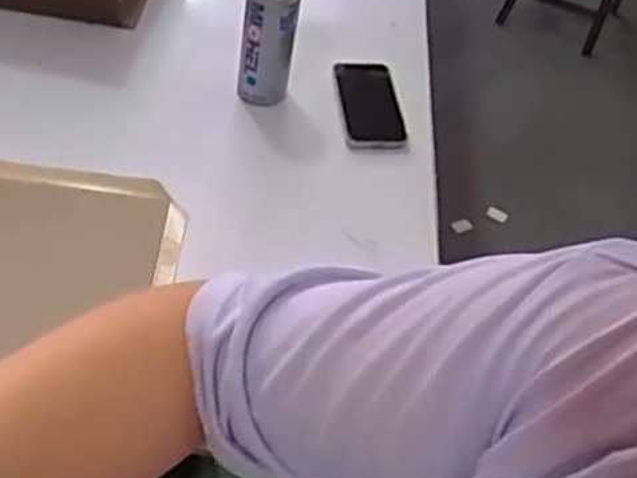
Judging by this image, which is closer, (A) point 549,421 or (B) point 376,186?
(A) point 549,421

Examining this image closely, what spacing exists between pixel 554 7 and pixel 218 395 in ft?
8.235

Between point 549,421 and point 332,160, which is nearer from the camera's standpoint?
point 549,421

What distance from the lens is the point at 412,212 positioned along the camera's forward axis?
1.196 m

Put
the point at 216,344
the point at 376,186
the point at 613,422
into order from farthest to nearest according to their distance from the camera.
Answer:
the point at 376,186
the point at 216,344
the point at 613,422

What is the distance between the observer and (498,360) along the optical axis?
0.955ft

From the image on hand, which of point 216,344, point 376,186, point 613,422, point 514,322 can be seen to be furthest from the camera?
point 376,186

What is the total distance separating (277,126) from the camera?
3.466ft

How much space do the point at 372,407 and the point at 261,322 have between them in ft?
0.250

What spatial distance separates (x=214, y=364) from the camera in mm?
366

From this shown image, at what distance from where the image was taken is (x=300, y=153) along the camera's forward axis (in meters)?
1.109

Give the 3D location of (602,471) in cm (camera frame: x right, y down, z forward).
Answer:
(8.5, 7.1, 26.2)

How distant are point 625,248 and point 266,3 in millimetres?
682

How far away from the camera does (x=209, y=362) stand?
1.207ft

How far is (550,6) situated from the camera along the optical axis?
8.545 feet

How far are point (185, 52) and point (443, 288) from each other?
79.1 centimetres

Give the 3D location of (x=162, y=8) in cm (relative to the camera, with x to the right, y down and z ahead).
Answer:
(-21.4, -31.6, 108.6)

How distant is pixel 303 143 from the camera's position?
3.580ft

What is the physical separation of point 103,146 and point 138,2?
0.665 feet

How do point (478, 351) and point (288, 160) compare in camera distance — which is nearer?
point (478, 351)

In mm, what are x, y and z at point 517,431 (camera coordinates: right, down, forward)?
(65, 64, 282)

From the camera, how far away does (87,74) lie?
1019 millimetres

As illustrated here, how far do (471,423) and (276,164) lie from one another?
0.869 metres
